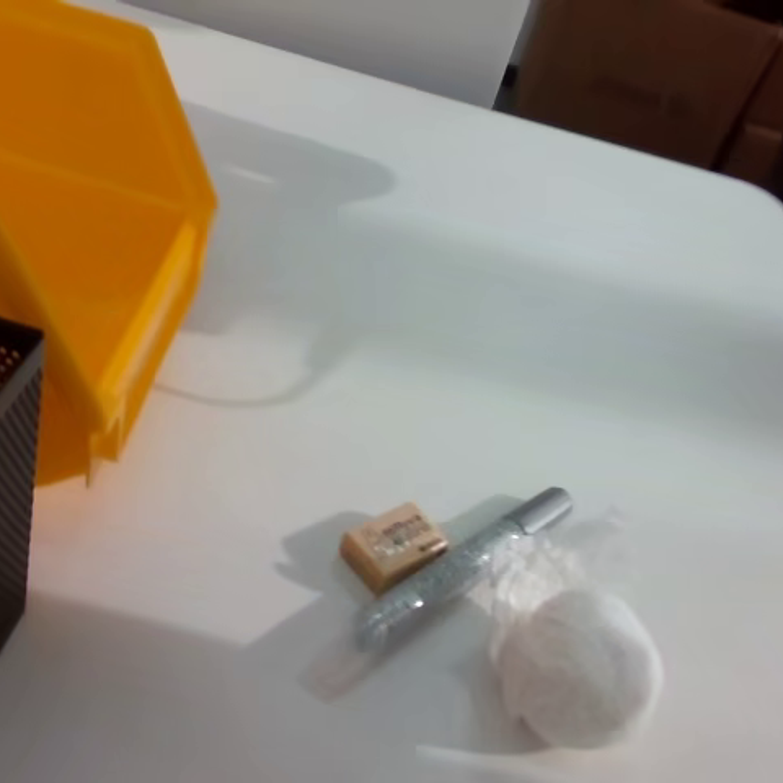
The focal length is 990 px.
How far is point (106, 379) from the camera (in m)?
0.300
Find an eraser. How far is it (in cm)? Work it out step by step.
Location: (393, 545)
Endpoints: (375, 519), (411, 572)
Apparent size = √((411 − 375)² + (572 − 519)²) = 64 px
Physical size ≈ 2.2 cm
Distance = focal length × physical size ÷ apparent size = 990 × 2.2 ÷ 64 = 34.0 cm
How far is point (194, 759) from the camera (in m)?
0.281
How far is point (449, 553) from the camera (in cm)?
34.9
